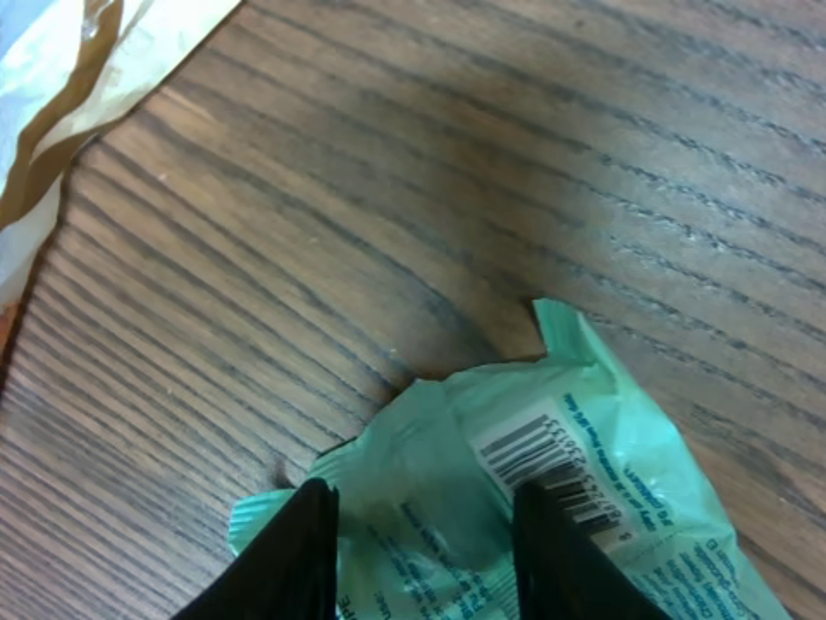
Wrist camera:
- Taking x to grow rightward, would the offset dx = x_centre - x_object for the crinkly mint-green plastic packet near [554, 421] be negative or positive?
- negative
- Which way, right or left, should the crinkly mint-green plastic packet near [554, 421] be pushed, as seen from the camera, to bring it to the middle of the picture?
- left
